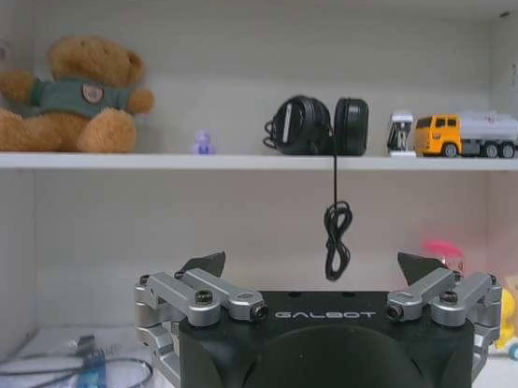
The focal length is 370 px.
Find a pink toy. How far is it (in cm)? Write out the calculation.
Location: (443, 250)
Endpoints: (427, 241), (463, 263)
Apparent span = √((463 − 427)² + (263 − 241)²) = 42 px
Physical span ≈ 8.5 cm
Depth = focal length × physical span / apparent span = 370 × 8.5 / 42 = 74.9 cm
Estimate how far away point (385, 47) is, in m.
0.800
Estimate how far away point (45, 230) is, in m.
0.680
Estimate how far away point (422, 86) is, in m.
0.822
